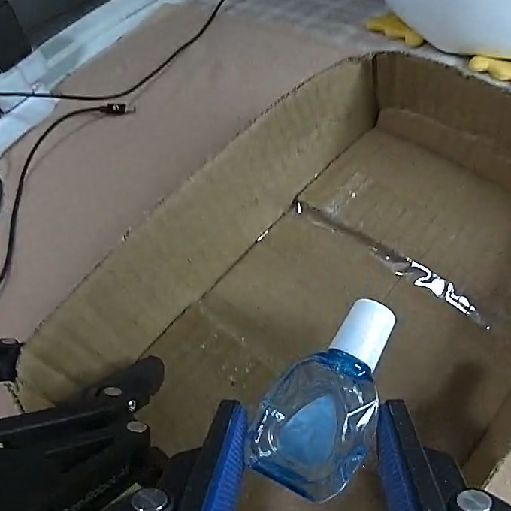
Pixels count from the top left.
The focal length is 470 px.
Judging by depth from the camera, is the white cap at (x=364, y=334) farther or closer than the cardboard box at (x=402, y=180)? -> Closer.
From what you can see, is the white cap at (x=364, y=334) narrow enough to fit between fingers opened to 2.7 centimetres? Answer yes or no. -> Yes.
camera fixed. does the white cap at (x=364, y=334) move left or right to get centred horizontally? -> Left.
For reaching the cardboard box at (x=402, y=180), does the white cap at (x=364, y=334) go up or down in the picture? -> Up.
